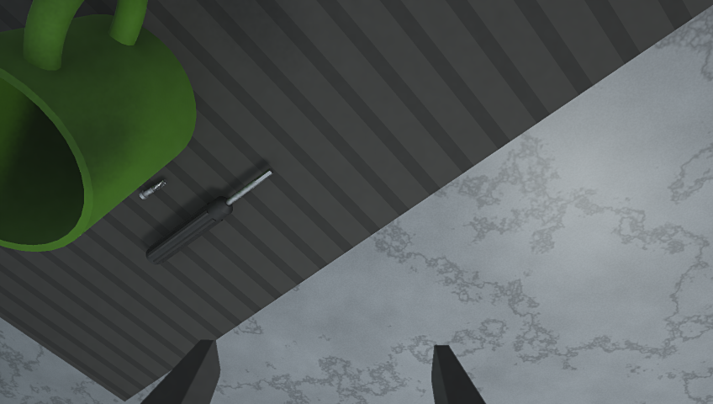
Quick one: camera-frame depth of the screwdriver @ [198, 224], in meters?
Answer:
0.227 meters
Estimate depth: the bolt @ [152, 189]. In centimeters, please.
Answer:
22.9 centimeters
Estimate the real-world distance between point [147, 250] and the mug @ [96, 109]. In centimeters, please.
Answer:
12.0 centimeters
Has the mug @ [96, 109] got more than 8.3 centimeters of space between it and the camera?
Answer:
yes
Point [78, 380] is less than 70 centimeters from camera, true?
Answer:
yes
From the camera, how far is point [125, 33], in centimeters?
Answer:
17.0 centimeters
